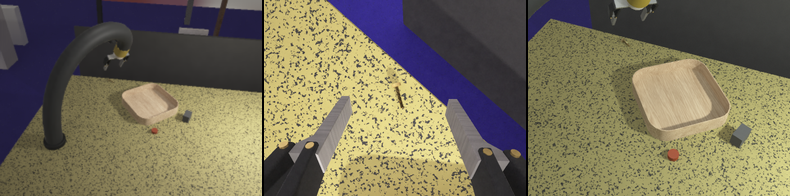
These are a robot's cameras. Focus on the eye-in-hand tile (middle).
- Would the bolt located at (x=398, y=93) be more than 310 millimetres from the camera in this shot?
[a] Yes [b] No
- b
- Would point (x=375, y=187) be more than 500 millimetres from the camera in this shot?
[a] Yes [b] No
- b
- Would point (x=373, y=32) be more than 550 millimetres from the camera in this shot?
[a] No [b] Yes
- b
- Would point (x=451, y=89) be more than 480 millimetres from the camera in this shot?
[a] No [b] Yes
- b
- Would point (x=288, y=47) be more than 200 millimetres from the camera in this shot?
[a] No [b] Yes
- b
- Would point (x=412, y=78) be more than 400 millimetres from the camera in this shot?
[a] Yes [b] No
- b
